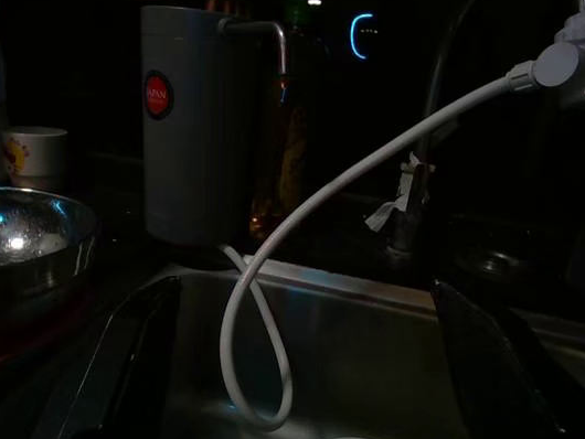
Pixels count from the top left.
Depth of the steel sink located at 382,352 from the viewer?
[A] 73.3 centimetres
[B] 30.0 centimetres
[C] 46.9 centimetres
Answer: C
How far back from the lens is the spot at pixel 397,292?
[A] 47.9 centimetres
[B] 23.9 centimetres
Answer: A
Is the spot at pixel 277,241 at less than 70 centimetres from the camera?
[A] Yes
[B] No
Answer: A
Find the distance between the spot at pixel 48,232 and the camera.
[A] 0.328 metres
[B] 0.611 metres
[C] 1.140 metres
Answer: A
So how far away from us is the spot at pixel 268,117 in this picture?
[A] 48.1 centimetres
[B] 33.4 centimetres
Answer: A
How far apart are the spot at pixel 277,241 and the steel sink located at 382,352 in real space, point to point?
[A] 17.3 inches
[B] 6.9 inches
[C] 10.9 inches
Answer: B
